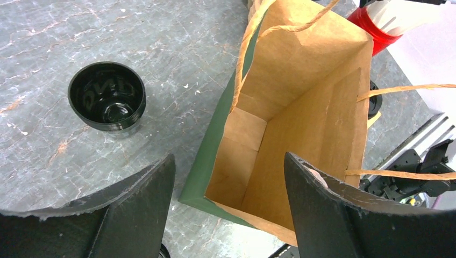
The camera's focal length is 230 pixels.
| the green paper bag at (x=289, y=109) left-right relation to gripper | right |
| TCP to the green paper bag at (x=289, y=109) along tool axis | 19.1 cm |
